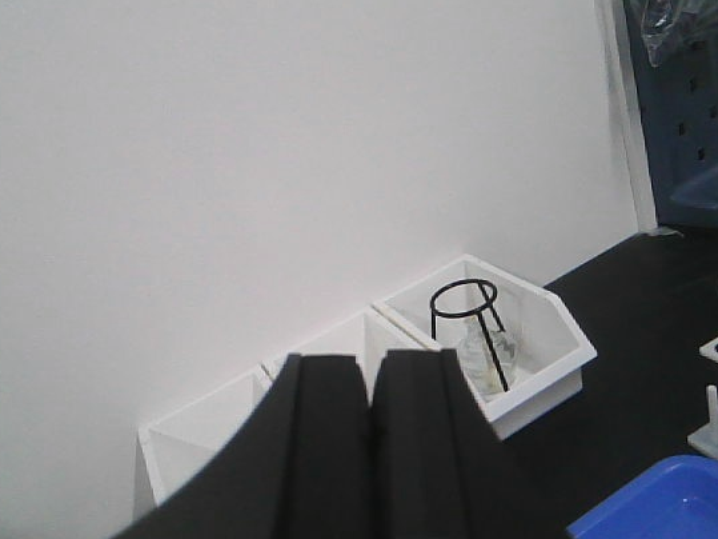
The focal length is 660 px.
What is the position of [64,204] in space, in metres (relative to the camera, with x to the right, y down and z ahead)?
(-0.300, -0.066, 0.676)

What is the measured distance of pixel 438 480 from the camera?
0.274ft

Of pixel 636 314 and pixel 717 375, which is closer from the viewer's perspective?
pixel 717 375

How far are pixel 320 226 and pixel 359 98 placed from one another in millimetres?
162

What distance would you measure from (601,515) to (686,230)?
1.899ft

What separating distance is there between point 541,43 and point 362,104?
0.277 meters

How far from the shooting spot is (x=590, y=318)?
34.79 inches

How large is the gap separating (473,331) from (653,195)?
0.442 meters

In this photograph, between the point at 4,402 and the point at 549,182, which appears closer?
the point at 4,402

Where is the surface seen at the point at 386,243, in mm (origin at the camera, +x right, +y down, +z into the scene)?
(36, -34, 854)

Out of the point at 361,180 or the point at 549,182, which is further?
the point at 549,182

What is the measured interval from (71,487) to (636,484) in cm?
59.4

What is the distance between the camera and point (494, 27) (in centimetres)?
83.4

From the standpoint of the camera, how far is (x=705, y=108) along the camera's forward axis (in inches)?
39.15

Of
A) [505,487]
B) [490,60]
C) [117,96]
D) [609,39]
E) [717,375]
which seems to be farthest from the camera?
[609,39]

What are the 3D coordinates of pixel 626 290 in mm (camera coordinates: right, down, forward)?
(372, 28, 914)

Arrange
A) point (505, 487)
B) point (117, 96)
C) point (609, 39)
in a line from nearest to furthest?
1. point (505, 487)
2. point (117, 96)
3. point (609, 39)

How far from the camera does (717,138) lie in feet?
3.362

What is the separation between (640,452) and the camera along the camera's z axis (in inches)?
26.06

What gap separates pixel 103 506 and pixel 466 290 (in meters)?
0.495

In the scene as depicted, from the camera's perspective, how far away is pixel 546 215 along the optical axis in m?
0.956

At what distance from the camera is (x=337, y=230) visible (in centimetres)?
81.7

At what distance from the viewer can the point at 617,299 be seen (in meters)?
0.902
